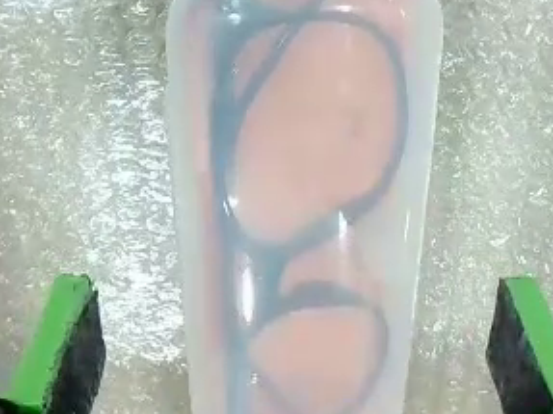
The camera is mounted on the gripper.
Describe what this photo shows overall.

A cloudy, see-through case lies on a shiny, crinkled silvery-grey surface. Inside it are dark-framed glasses against something pinkish. Two green and black gripper fingers reach in from the lower left and lower right.

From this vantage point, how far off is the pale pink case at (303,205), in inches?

7.0 inches

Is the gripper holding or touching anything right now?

No, its fingers are apart and not touching anything.

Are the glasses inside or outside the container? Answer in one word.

Inside

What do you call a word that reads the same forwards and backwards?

A palindrome

